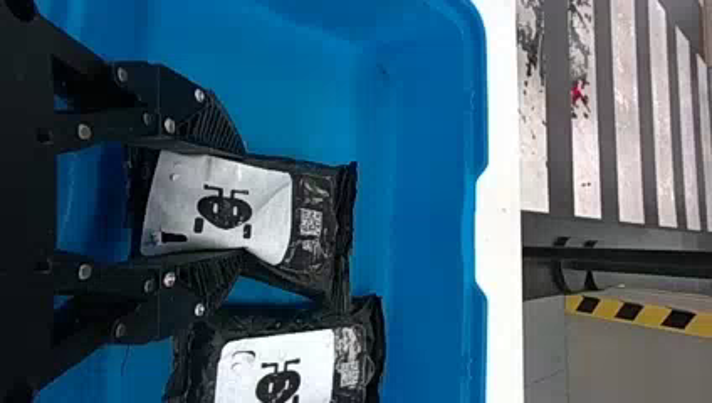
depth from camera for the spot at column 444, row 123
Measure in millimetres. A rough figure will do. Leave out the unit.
264

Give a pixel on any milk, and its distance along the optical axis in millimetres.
no milk in view

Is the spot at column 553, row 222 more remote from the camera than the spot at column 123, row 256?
yep

